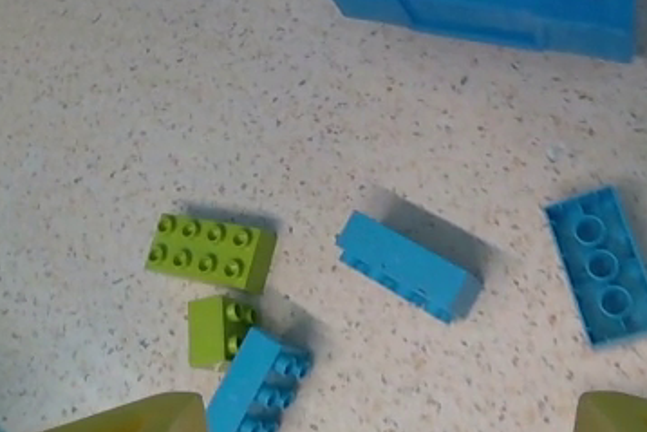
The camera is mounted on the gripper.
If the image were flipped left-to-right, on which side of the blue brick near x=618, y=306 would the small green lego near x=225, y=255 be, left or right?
right
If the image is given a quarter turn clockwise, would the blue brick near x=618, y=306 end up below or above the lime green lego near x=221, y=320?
below
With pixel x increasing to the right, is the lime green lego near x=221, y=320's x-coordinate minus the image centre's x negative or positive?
negative
